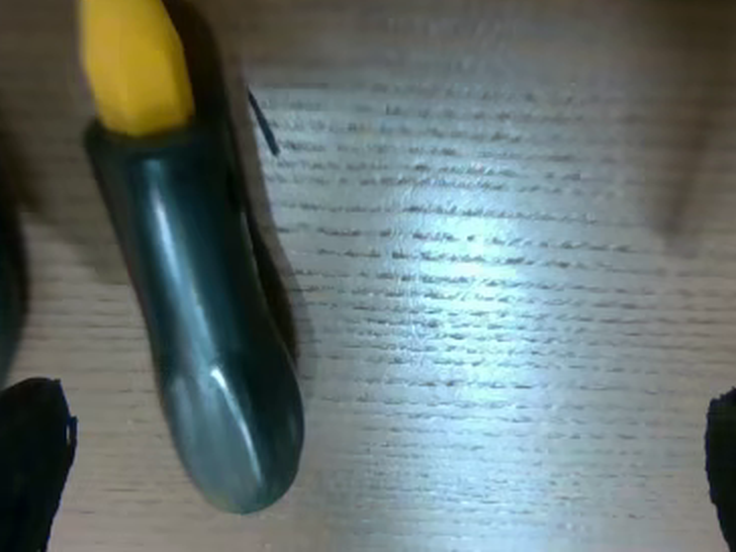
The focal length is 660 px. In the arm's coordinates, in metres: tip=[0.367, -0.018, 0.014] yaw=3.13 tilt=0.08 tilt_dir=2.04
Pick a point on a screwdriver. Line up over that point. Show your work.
Screwdriver: pixel (158, 154)
Spot straight below the gripper: (380, 303)
Gap right in the image ≈ -0.028 m
Gap up in the image ≈ 0.039 m
Image right, in the arm's axes = (cos(yaw), sin(yaw)) = (cos(3.13), sin(3.13)) = (-1.000, 0.012)
Image up, in the arm's axes = (-sin(yaw), cos(yaw)) = (-0.012, -1.000)
Move = gap right × image right + gap up × image up = -0.028 × (-1.000, 0.012) + 0.039 × (-0.012, -1.000) = (0.028, -0.039) m
Goal = tip + move = (0.367, -0.018) + (0.028, -0.039) = (0.395, -0.057) m
Length of the move = √(0.028² + (-0.039)²) = 0.048 m
Lined up already (within 0.02 m)? 0.048 ≥ 0.02, so no
